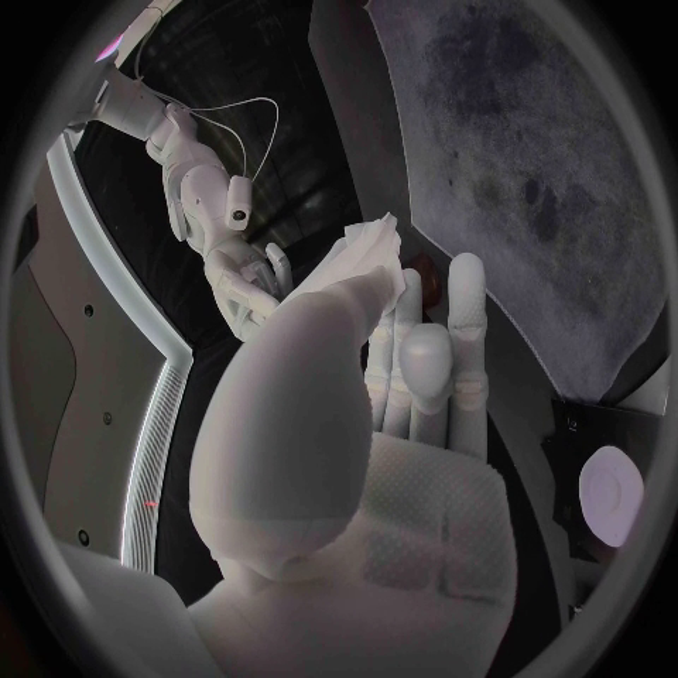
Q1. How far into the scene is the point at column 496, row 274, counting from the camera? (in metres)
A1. Around 0.156 m.

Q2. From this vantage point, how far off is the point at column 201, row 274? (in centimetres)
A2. Around 100.6 cm.

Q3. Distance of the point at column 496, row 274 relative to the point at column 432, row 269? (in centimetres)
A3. Around 13.5 cm.

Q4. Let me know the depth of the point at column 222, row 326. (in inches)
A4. Around 50.1 in.

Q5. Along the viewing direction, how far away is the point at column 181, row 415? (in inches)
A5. Around 40.7 in.

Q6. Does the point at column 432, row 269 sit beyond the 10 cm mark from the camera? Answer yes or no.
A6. Yes.

